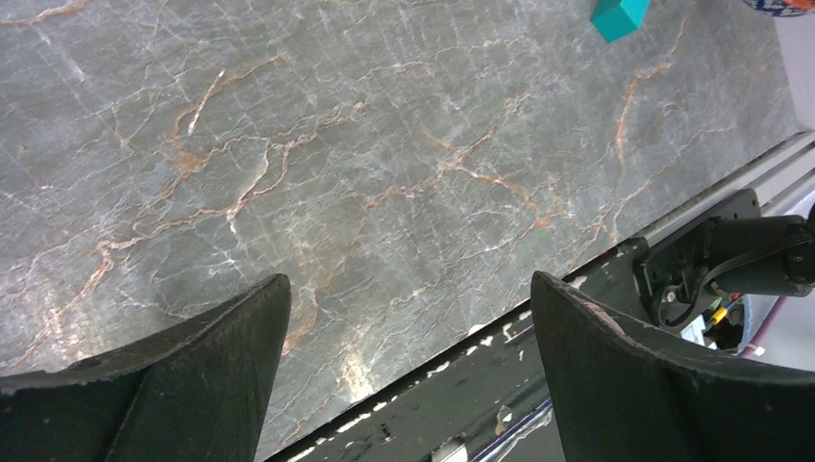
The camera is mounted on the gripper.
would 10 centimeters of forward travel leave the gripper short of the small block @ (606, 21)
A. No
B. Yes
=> B.
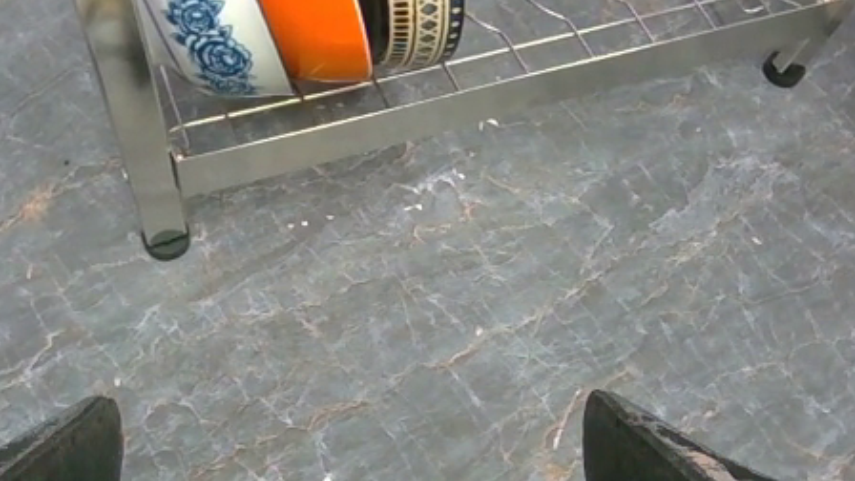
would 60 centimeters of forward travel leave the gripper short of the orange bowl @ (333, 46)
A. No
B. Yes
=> A.
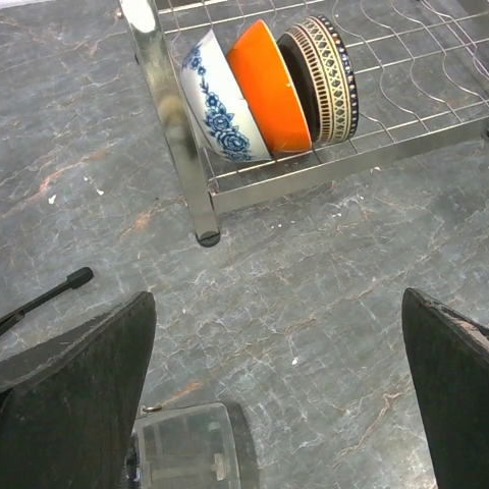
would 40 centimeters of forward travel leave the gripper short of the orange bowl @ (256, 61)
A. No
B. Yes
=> A.
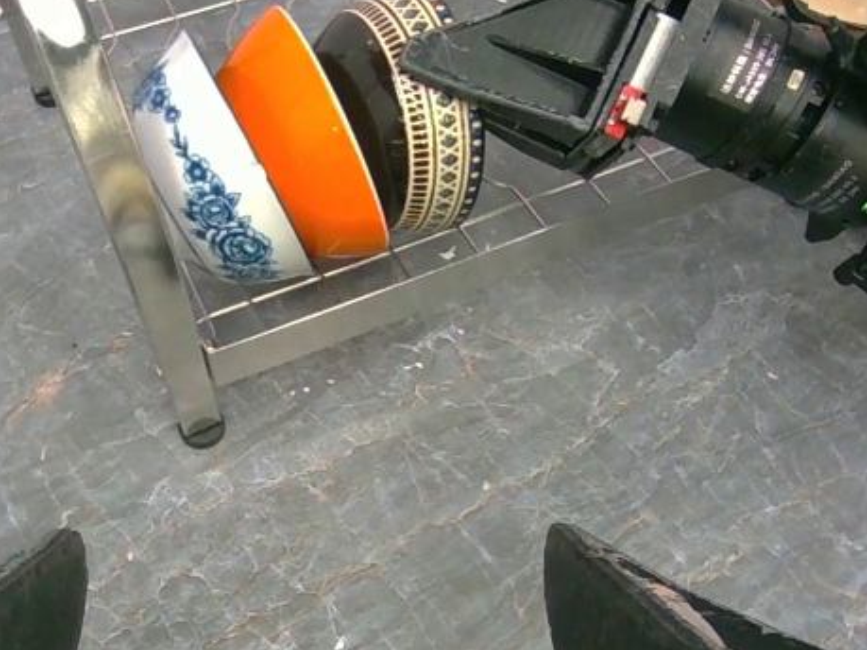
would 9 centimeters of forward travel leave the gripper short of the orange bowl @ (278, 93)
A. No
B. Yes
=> B.
